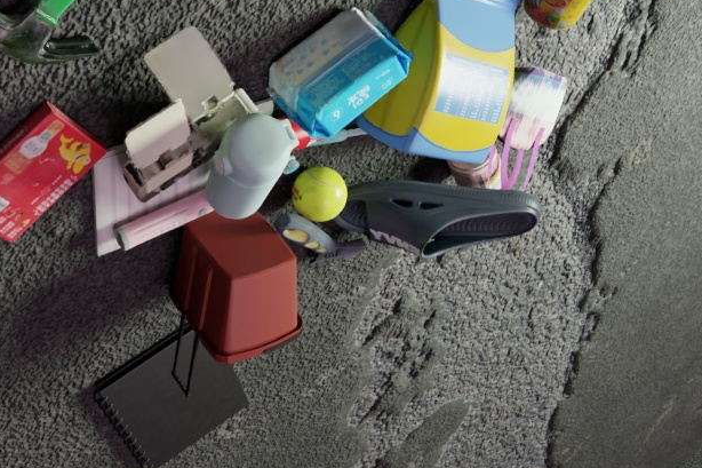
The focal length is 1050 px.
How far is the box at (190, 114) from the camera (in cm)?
102.0
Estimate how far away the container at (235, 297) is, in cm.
120.4
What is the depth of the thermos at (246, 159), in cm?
104.8
